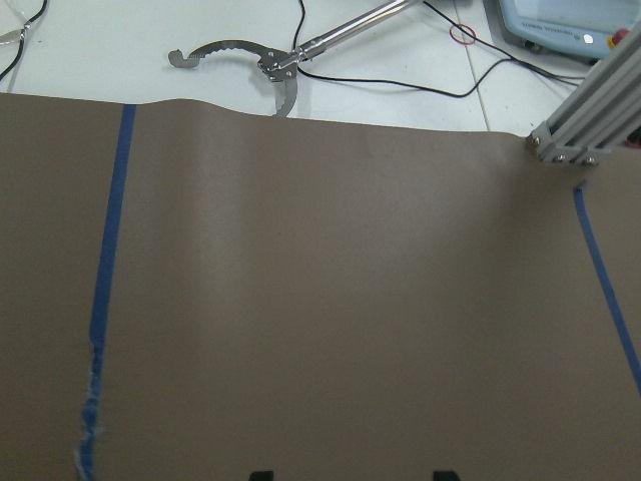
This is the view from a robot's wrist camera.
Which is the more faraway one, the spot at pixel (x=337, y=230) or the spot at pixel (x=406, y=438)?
spot at pixel (x=337, y=230)
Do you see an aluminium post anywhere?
yes
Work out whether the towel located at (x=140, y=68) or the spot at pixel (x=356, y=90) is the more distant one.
no towel in this image
